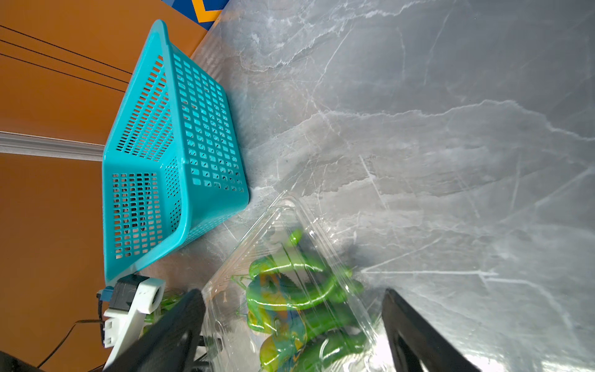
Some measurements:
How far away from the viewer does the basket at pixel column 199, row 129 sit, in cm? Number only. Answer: 24.8
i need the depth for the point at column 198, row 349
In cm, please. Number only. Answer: 29.6
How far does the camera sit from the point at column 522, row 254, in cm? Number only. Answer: 12.8
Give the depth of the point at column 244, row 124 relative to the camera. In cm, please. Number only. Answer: 30.9
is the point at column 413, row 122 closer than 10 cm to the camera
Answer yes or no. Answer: no
